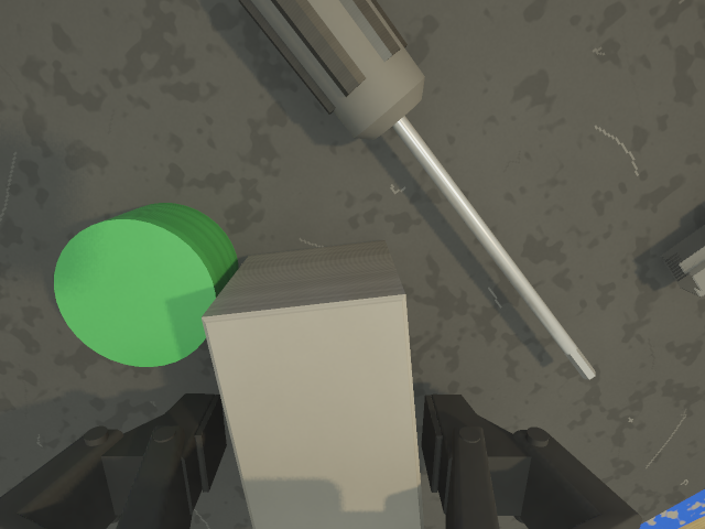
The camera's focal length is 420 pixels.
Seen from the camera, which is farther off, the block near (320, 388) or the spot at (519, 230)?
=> spot at (519, 230)
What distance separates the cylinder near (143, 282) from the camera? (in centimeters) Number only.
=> 8.8
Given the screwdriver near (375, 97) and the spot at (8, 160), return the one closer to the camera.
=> screwdriver near (375, 97)
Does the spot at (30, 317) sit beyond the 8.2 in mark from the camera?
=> no
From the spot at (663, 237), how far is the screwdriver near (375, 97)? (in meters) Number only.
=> 0.086
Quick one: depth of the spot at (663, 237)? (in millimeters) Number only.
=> 109
